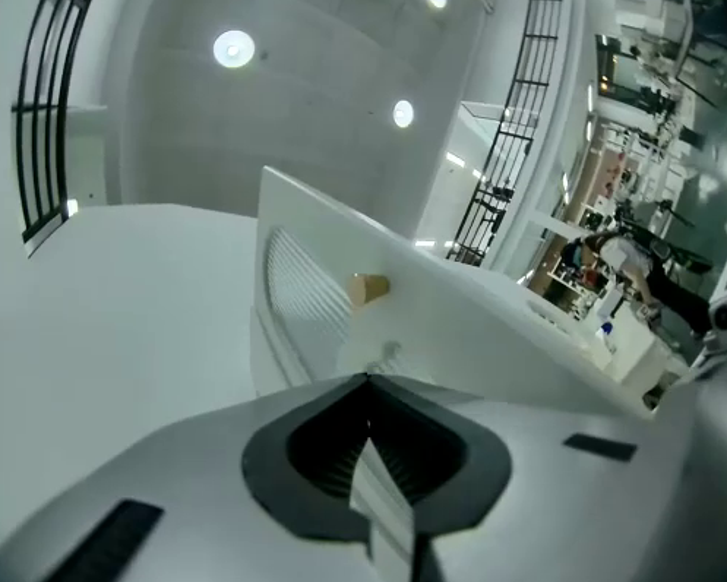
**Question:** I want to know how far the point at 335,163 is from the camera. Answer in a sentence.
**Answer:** That's 14.5 ft.

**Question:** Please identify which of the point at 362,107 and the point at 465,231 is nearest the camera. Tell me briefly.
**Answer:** Going with the point at 362,107.

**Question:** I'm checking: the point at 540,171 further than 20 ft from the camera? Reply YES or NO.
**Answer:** NO

